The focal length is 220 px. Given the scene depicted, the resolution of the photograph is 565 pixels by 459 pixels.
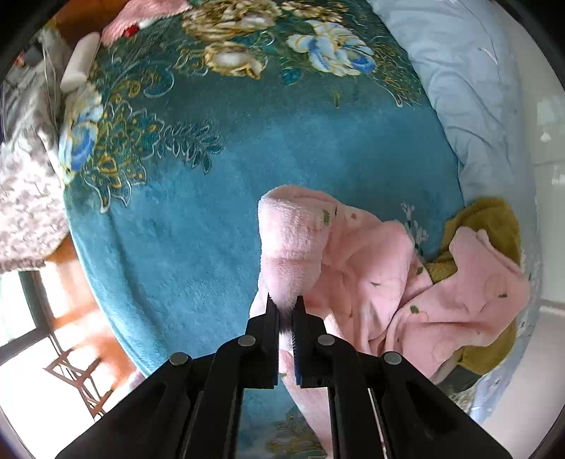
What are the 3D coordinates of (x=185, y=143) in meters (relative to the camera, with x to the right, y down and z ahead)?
(-0.126, -0.127, 0.249)

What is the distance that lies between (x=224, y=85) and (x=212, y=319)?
0.329 meters

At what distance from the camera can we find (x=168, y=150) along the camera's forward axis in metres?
0.244

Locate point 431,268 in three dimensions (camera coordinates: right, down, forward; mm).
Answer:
(246, 46, 298)

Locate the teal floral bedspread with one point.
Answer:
(198, 198)

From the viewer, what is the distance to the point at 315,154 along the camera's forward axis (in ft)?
0.943

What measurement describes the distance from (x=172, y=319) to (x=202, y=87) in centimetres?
32.8

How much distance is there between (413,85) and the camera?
0.328 meters

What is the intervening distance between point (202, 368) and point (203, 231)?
210 millimetres

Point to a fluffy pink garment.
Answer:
(357, 268)

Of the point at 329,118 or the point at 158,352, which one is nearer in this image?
the point at 158,352

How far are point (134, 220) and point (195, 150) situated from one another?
119 millimetres

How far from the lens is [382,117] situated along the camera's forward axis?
1.020 ft

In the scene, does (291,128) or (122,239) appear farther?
(291,128)

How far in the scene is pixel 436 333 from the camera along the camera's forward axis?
230 mm

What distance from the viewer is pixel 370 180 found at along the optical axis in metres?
0.306

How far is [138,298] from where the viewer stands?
0.235 m

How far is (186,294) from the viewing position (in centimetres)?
25.1

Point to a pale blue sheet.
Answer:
[459, 81]
